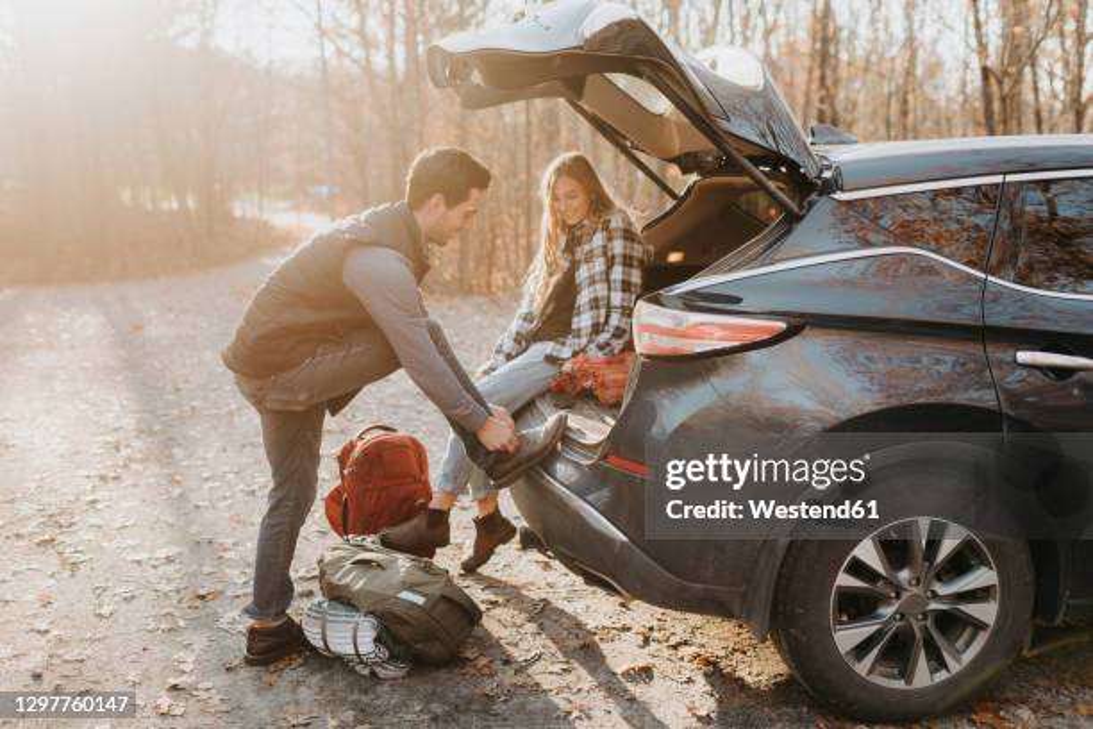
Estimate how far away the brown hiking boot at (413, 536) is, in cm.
412.9
